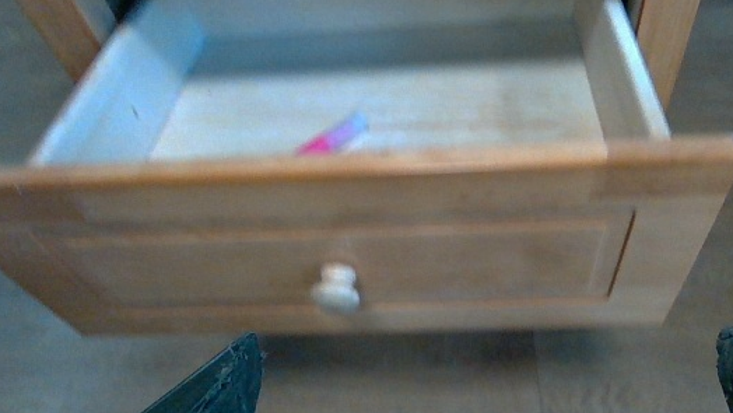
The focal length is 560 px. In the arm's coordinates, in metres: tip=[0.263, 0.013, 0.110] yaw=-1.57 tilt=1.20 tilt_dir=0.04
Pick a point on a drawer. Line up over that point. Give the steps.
Drawer: at (407, 179)
Going straight down, the gripper lands: below the picture
Gap right in the picture ≈ -0.030 m
Gap up in the picture ≈ 0.127 m
Picture right, in the arm's axes = (cos(yaw), sin(yaw)) = (cos(-1.57), sin(-1.57)) = (0.001, -1.000)
Picture up, in the arm's axes = (-sin(yaw), cos(yaw)) = (1.000, 0.001)
Move = gap right × picture right + gap up × picture up = -0.030 × (0.001, -1.000) + 0.127 × (1.000, 0.001) = (0.127, 0.030) m
New position = tip + move = (0.263, 0.013) + (0.127, 0.030) = (0.390, 0.043) m
Distance to move = √(0.127² + 0.030²) = 0.130 m
Lined up before the move (within 0.02 m)? 0.130 ≥ 0.02, so no
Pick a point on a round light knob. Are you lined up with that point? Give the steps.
Round light knob: at (337, 286)
Going straight down, the gripper lands: below the picture
Gap right in the picture ≈ -0.077 m
Gap up in the picture ≈ 0.118 m
Picture right, in the arm's axes = (cos(yaw), sin(yaw)) = (cos(-1.57), sin(-1.57)) = (0.001, -1.000)
Picture up, in the arm's axes = (-sin(yaw), cos(yaw)) = (1.000, 0.001)
Move = gap right × picture right + gap up × picture up = -0.077 × (0.001, -1.000) + 0.118 × (1.000, 0.001) = (0.118, 0.077) m
New position = tip + move = (0.263, 0.013) + (0.118, 0.077) = (0.381, 0.090) m
Distance to move = √(0.118² + 0.077²) = 0.141 m
Lined up (within 0.02 m)? 0.141 ≥ 0.02, so no
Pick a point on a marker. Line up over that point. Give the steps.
Marker: at (333, 135)
Going straight down, the gripper lands: below the picture
Gap right in the picture ≈ -0.098 m
Gap up in the picture ≈ 0.250 m
Picture right, in the arm's axes = (cos(yaw), sin(yaw)) = (cos(-1.57), sin(-1.57)) = (0.001, -1.000)
Picture up, in the arm's axes = (-sin(yaw), cos(yaw)) = (1.000, 0.001)
Move = gap right × picture right + gap up × picture up = -0.098 × (0.001, -1.000) + 0.250 × (1.000, 0.001) = (0.250, 0.098) m
New position = tip + move = (0.263, 0.013) + (0.250, 0.098) = (0.513, 0.111) m
Distance to move = √(0.250² + 0.098²) = 0.269 m
Lined up before the move (within 0.02 m)? 0.269 ≥ 0.02, so no
